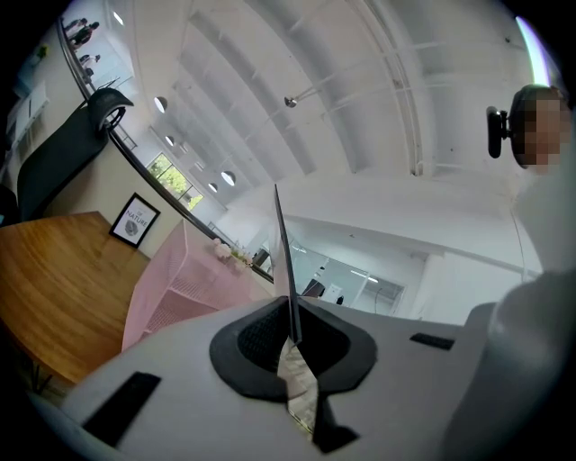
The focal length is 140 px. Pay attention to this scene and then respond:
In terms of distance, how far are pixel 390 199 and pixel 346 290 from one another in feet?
7.83

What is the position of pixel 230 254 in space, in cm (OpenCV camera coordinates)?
(-25.6, 10.8, 57.0)

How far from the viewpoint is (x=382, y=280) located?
2848 mm

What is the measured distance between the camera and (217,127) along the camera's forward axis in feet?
11.50

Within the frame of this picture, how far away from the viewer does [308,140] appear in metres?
2.75

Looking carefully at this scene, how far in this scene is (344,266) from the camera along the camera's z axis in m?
3.51

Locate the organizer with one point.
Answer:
(171, 288)

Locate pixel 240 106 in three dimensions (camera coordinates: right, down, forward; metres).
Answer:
(-1.261, -3.249, 2.727)

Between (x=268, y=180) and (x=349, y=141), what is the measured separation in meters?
3.12

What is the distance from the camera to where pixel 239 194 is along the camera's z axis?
6063mm

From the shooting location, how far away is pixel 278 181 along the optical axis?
14.554 ft

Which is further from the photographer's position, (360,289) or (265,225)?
(265,225)

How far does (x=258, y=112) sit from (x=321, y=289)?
3987 millimetres

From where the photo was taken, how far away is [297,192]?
10.826ft

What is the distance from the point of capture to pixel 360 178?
2.31 metres

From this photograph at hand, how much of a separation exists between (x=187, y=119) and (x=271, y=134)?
11.859ft

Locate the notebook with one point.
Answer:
(283,261)

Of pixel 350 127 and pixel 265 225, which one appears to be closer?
pixel 350 127

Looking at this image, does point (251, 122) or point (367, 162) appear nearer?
point (367, 162)
